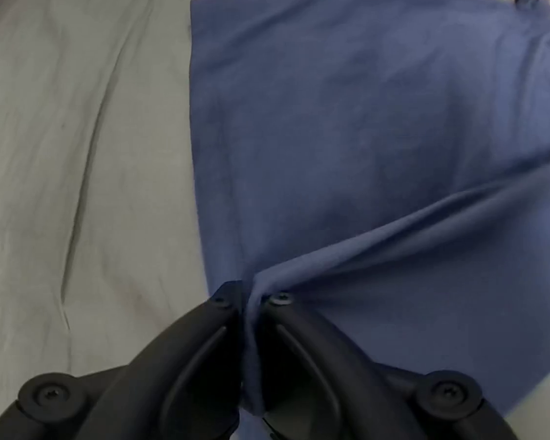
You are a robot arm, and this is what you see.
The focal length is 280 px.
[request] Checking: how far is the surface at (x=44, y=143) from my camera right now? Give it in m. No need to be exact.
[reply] 0.15
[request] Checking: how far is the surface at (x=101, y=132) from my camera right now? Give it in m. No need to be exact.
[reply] 0.15
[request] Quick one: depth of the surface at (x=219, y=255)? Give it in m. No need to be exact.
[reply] 0.13
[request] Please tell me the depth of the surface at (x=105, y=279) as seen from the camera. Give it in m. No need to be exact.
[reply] 0.13
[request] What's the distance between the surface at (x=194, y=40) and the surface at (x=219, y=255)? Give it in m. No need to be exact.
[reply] 0.16
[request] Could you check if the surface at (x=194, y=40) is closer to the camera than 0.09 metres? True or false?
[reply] false
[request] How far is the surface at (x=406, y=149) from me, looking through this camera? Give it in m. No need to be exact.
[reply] 0.14
